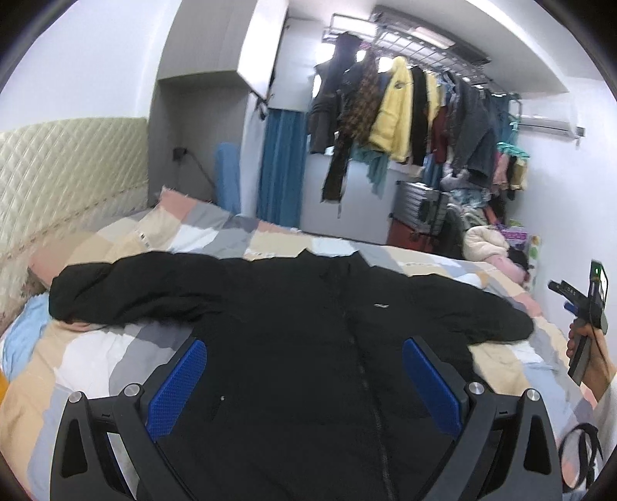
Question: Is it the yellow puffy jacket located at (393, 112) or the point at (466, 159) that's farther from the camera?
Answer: the point at (466, 159)

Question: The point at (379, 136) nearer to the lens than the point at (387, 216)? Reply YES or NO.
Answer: YES

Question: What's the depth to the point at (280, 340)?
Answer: 40.4 cm

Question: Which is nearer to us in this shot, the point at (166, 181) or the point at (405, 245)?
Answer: the point at (166, 181)

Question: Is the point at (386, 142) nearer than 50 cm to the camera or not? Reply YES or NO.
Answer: NO

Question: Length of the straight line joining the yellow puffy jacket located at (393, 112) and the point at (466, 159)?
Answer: 65.0 cm

